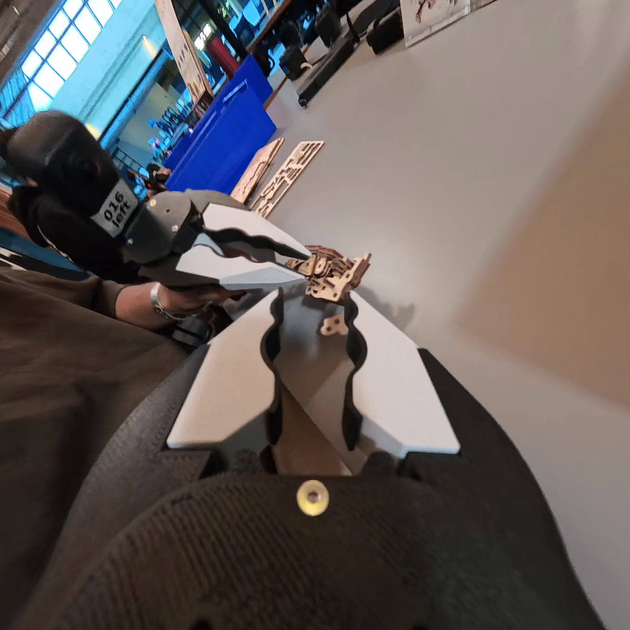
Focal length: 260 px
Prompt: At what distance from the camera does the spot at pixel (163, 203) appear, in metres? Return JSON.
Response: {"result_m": 0.229}

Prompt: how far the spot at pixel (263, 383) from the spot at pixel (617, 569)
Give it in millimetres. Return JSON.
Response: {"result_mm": 128}

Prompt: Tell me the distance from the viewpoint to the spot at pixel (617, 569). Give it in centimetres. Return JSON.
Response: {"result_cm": 8.5}

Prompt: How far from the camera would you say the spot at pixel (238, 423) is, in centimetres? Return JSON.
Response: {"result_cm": 6.7}

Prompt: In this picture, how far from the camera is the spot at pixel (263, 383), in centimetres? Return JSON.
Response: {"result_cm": 7.9}

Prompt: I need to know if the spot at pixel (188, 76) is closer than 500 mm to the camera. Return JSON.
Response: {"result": false}

